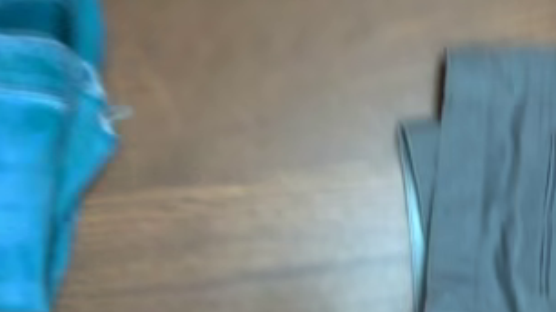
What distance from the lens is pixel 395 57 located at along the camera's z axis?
49.2 centimetres

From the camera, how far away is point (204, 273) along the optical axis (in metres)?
0.454

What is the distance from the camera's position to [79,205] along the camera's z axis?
470 millimetres

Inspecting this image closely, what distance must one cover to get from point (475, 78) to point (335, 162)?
5.41 inches

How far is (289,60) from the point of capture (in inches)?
19.55

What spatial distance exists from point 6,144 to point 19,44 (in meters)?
0.069

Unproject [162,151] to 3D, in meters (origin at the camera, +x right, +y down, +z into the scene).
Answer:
(-0.085, -0.002, 0.482)

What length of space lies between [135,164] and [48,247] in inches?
3.47

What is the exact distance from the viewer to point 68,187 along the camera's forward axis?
0.455m

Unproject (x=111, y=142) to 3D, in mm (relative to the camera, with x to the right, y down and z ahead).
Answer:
(-120, -9, 475)

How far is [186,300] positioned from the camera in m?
0.449

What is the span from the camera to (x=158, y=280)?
455mm

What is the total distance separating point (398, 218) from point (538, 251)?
11.5 centimetres

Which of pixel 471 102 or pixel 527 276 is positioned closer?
pixel 527 276

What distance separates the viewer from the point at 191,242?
461 millimetres

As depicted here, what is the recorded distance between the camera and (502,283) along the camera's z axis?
43.0 centimetres

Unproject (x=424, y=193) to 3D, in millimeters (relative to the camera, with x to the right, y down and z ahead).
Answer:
(116, 29, 457)

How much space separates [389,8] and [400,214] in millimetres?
179

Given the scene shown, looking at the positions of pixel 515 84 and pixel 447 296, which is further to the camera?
pixel 515 84

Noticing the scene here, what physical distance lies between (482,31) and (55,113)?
33.6 cm

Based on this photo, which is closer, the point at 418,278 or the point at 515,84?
the point at 418,278
